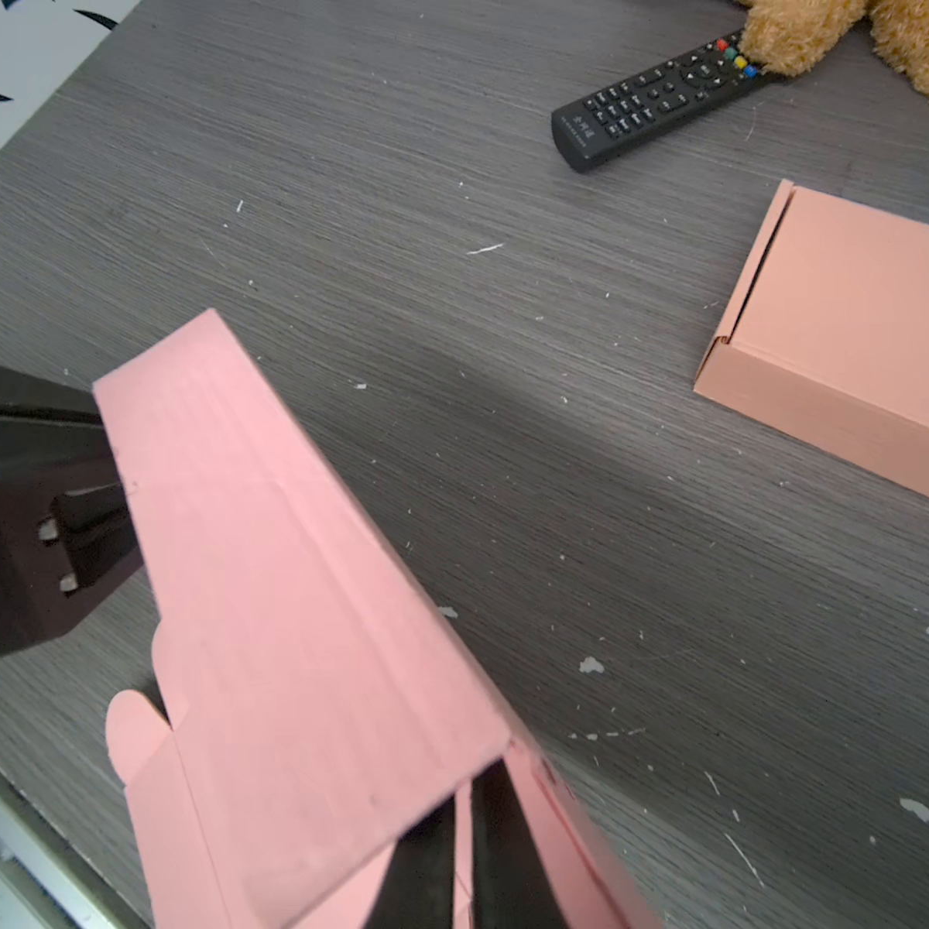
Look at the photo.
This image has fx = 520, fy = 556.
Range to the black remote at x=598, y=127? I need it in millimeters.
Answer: 328mm
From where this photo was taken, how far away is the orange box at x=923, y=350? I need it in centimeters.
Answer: 23cm
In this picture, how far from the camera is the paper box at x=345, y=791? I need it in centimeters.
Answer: 8cm
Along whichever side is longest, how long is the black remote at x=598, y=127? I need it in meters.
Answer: 0.14m
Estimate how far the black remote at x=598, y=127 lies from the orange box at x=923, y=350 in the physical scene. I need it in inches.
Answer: 9in
